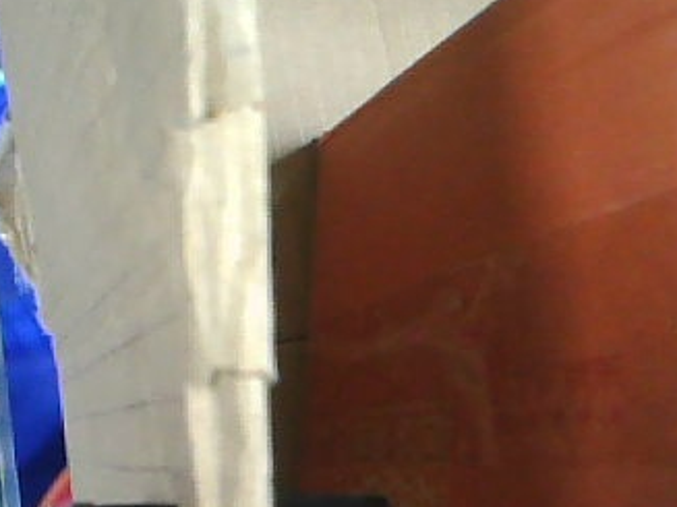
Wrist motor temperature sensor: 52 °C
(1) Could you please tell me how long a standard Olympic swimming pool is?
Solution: 50 metres
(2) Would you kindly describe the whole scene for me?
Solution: A pale strip with a rough, uneven edge runs from top to bottom, with a greyish-white surface to its left. A large orange-brown surface with faint markings fills much of the right side. Something bright blue shows at the left edge, and the picture is rather blurry.
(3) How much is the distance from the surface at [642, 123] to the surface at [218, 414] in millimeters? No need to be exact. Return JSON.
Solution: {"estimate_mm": 95}
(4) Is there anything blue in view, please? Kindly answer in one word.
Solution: Yes
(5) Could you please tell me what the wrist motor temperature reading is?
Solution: 52 °C
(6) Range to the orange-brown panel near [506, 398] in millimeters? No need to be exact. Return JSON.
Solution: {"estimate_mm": 188}
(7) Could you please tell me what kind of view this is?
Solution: A blurry close-up of flat surfaces
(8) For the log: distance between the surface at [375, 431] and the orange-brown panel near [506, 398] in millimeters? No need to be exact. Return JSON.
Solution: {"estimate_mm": 56}
